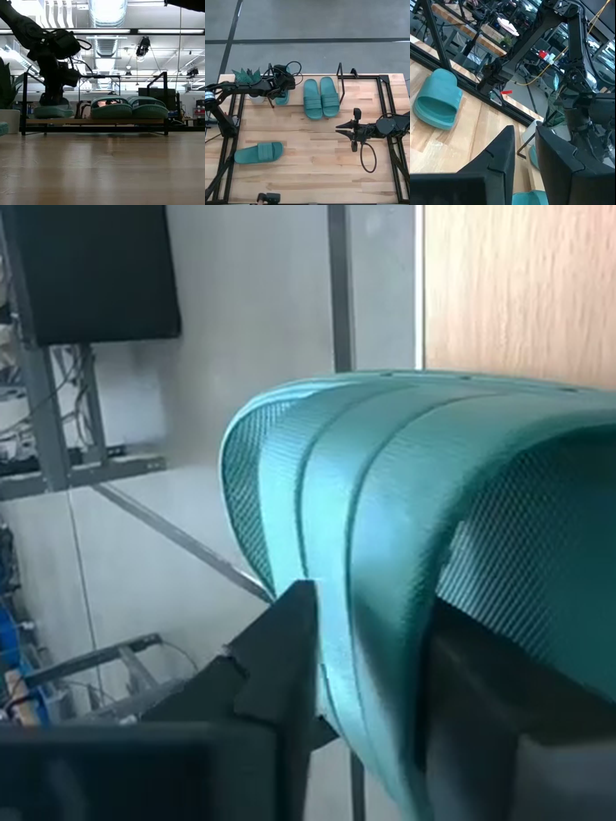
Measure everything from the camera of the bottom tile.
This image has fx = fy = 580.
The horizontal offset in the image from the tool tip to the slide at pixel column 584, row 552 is 4.3 cm to the right.
